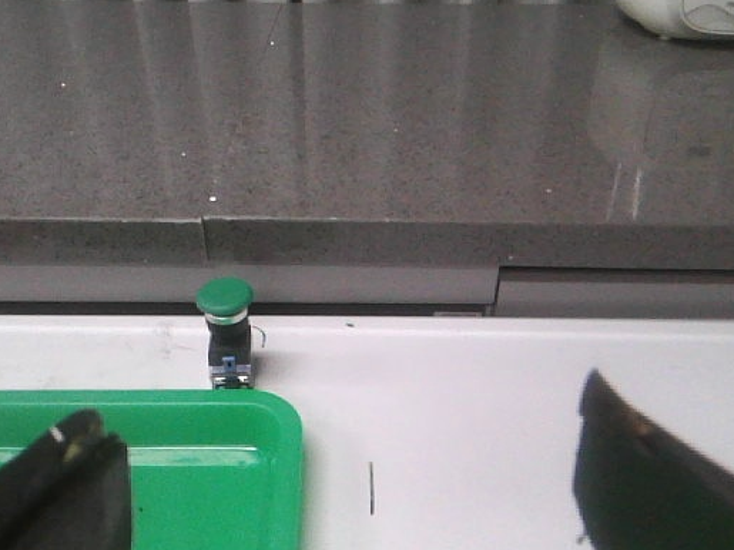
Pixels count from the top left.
What lateral correction lines the TCP up with the green tray at <214, 453>? Use a full sentence.

Relative to the jaws, the side-to-side position of the green tray at <214, 453> is 3.2 inches to the left.

Depth reading at the green tray at <214, 453>? Use a full sentence.

The camera sees the green tray at <214, 453> at a depth of 17.7 inches.

